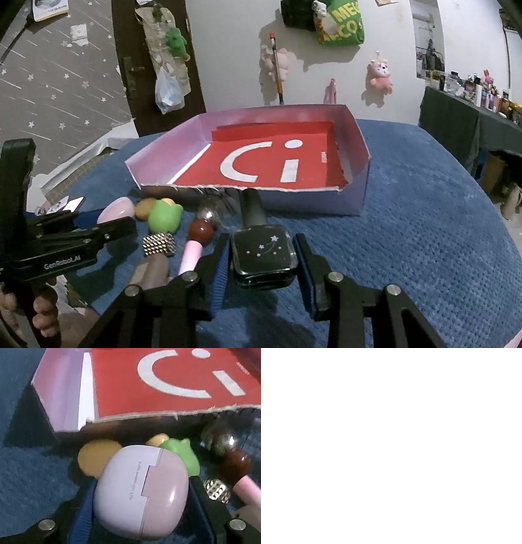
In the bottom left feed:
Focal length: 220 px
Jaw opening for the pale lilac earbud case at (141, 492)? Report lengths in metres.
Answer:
~0.04m
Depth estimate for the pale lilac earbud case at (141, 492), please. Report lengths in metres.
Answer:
~0.10m
